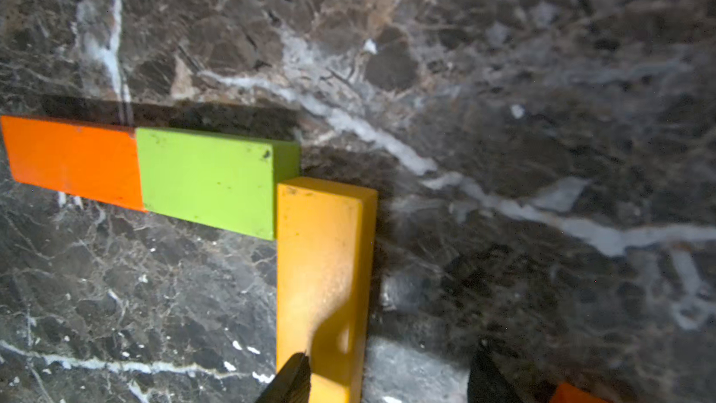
- which direction should the robot hand go, and how much, to face the green block seen at column 210, row 176 straight on
(Unit: centimeters)
= left by 6.0 / up by 5.0
- How far off is the bright yellow bar from the fingertips in each gripper direction, in centimeters?
= left by 1.9 / up by 4.6 / forward by 1.2
- Which way and how far, horizontally and vertically, to line the fingers up with the orange block seen at column 77, row 158, in centimeters?
= left by 12.8 / up by 4.9
- Along the line the hand is pointing, how far ahead of the fingertips does the orange block seen at column 77, row 158 lie, in centimeters?
= 5.0
- Along the line the hand is pointing, how far ahead of the fingertips does the green block seen at column 210, row 176 lie, in centimeters?
= 2.7
